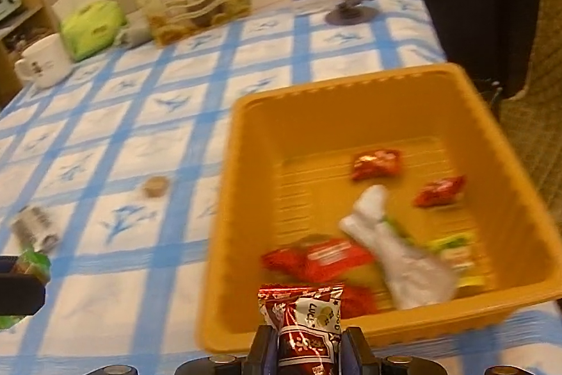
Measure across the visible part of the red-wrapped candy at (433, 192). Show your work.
Actual size ≈ 3.6 cm
Edges: (417, 195), (461, 189)
Apparent size = √((461 - 417)² + (195 - 189)²) = 44 px
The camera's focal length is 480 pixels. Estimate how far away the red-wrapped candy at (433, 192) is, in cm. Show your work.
Depth = focal length · actual size / apparent size = 480 · 3.6 / 44 = 39.3 cm
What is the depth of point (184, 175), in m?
0.49
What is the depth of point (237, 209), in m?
0.35
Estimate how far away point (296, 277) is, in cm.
34.5
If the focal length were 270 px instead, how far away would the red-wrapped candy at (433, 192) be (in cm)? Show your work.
Depth = focal length · actual size / apparent size = 270 · 3.6 / 44 = 22.1 cm
